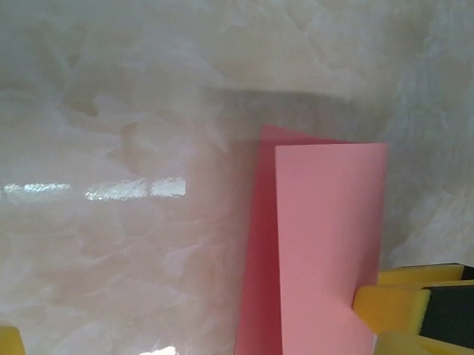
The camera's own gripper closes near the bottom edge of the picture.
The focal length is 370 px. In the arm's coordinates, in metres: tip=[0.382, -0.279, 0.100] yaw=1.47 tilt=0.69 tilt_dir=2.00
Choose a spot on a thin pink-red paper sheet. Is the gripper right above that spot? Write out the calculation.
Thin pink-red paper sheet: at (303, 347)
Spot straight below the gripper: (87, 269)
Offset right in the picture ~ 0.088 m
Offset up in the picture ~ -0.041 m
Picture right, in the arm's axes = (cos(yaw), sin(yaw)) = (cos(1.47), sin(1.47)) = (0.101, 0.995)
Picture up, in the arm's axes = (-sin(yaw), cos(yaw)) = (-0.995, 0.101)
Move = offset right * picture right + offset up * picture up = 0.088 * (0.101, 0.995) + (-0.041) * (-0.995, 0.101) = (0.050, 0.083) m
New position = tip + move = (0.382, -0.279) + (0.050, 0.083) = (0.432, -0.196) m
Distance to move = sqrt(0.050**2 + 0.083**2) = 0.097 m
Lined up (within 0.02 m)? 0.097 >= 0.02, so no
